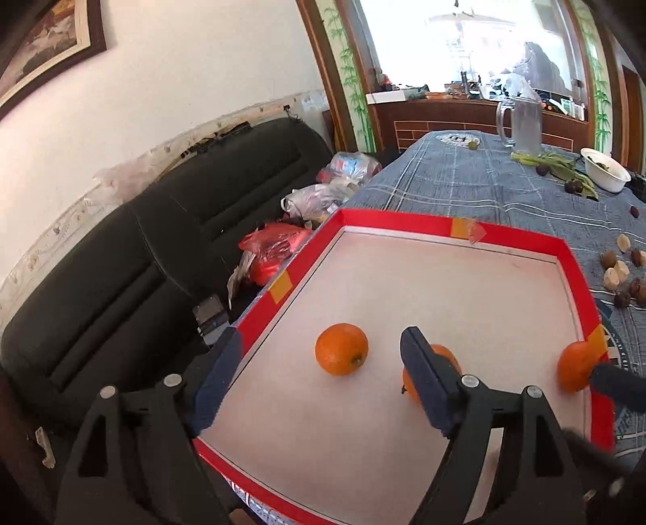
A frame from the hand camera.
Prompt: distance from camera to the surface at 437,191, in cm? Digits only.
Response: 33.4

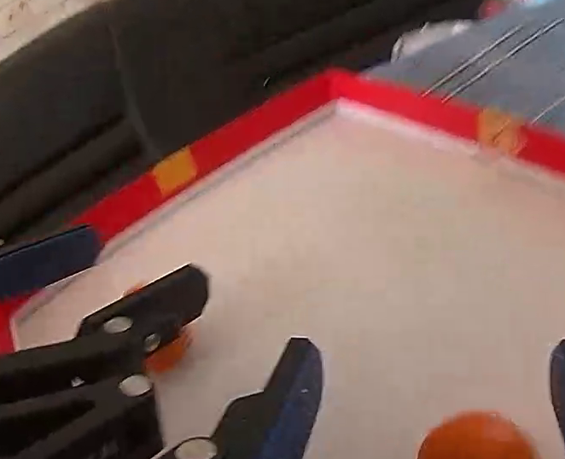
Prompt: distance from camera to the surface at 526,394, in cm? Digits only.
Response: 15.4

